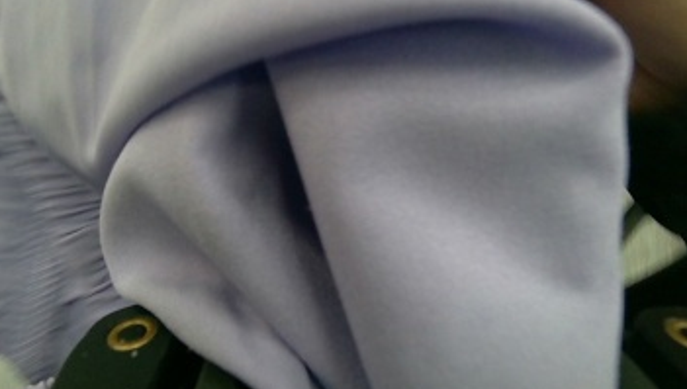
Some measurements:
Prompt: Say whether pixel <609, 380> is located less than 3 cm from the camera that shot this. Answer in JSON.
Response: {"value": false}

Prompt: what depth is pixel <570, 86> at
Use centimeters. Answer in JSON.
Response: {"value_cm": 5.2}

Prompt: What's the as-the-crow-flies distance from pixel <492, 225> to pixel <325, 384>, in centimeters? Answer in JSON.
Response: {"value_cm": 3.2}

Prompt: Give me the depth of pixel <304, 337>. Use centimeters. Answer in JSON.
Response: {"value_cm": 6.2}

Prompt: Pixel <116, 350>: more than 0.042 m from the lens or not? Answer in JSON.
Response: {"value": true}

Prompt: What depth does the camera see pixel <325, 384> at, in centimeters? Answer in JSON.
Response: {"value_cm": 6.2}

